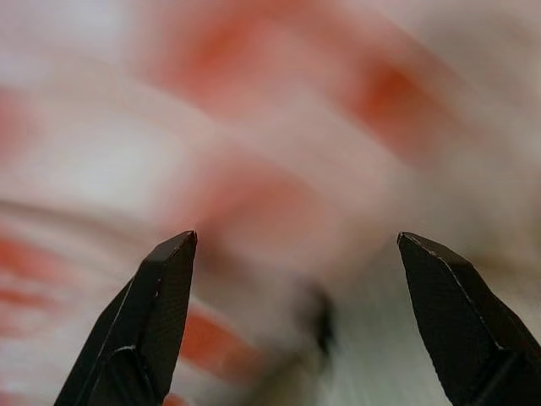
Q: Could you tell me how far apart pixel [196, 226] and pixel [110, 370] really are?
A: In the real scene, pixel [196, 226] and pixel [110, 370] are separated by 51 mm, point to point.
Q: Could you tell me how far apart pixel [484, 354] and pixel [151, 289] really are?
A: In the real scene, pixel [484, 354] and pixel [151, 289] are separated by 70 mm, point to point.
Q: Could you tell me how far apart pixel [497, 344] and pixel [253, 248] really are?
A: In the real scene, pixel [497, 344] and pixel [253, 248] are separated by 77 mm, point to point.
